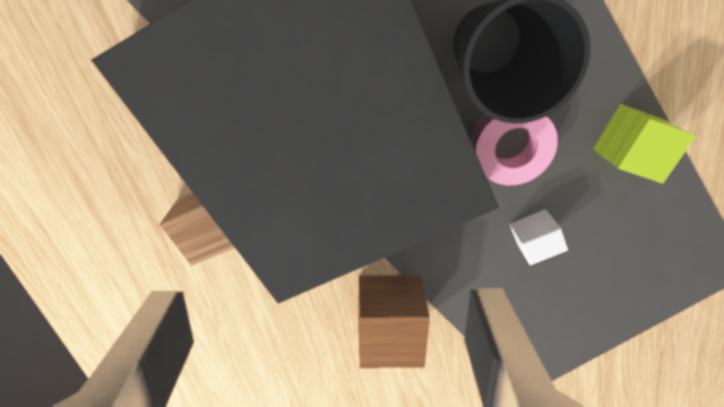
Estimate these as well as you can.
### How far ahead of the fingertips, along the gripper's axis, is the block at pixel column 643, row 144?
(A) 11.3cm (B) 19.4cm
B

### how much do we shift the wrist sideways to center the fingers on the cup
(A) right: 12.0cm (B) left: 12.0cm
A

### Is the box at pixel column 304, row 129 positioned to the left or right of the gripper in this frame?
(A) right (B) left
B

### How far forward of the tool tip is the roll of tape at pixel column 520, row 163, along the tool axis?
(A) 33.6cm (B) 52.0cm (C) 21.7cm
C

### How far is the block at pixel column 539, row 236 from the end effector fingertips?
(A) 26.7cm (B) 49.1cm
A

### Please tell me the depth of the cup as seen from the camera.
(A) 31.4cm (B) 68.5cm
A

